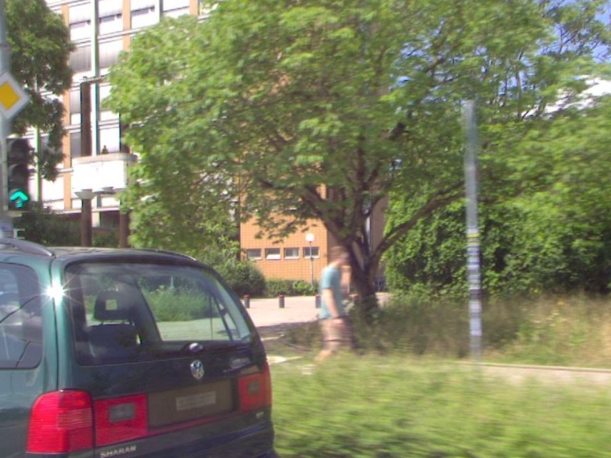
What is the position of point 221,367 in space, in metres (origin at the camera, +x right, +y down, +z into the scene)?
(-0.39, 0.62, 3.22)

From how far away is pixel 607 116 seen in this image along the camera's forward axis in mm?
12206

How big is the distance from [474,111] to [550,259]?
14.2 metres

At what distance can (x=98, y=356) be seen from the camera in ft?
9.27

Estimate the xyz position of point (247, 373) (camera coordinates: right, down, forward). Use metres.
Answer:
(-0.28, 0.67, 3.32)

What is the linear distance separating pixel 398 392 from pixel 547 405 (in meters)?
1.12

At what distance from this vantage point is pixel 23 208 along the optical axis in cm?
803

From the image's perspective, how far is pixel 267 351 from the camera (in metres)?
3.55

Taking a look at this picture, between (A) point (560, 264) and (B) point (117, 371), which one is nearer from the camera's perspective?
(B) point (117, 371)

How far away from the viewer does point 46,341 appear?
3.68m

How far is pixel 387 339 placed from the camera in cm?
1321

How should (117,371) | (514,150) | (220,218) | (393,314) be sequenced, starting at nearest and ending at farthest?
(117,371)
(514,150)
(393,314)
(220,218)

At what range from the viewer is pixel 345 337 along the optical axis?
9.07m

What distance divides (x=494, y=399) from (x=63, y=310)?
3253mm

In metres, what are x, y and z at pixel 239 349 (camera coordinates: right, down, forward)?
(-0.31, 0.55, 3.29)

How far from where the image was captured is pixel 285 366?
3700mm

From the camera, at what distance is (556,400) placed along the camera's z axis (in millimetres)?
5029

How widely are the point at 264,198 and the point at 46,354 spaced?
15.8 metres

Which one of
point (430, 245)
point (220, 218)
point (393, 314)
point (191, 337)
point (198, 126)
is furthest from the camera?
point (430, 245)

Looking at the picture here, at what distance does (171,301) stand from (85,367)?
1688mm

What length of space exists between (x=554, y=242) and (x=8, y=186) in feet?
50.9

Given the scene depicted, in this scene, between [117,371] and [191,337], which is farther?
[191,337]

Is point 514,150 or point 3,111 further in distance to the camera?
point 514,150
